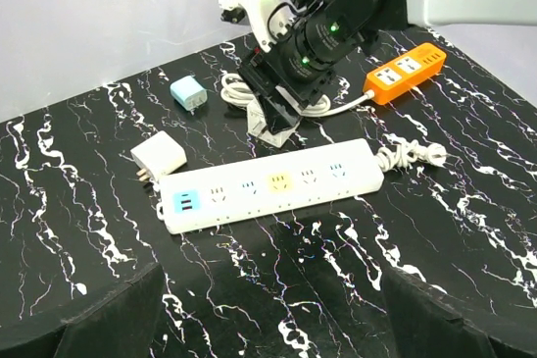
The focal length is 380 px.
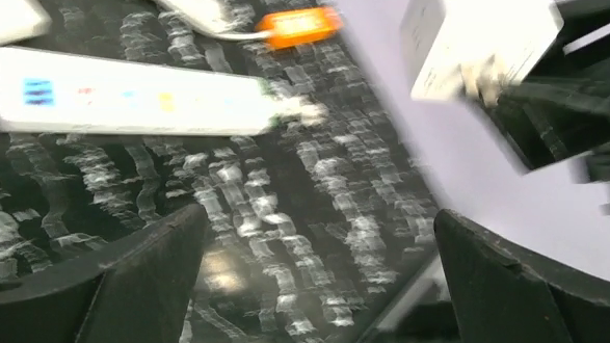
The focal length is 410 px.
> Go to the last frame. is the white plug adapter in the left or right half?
right
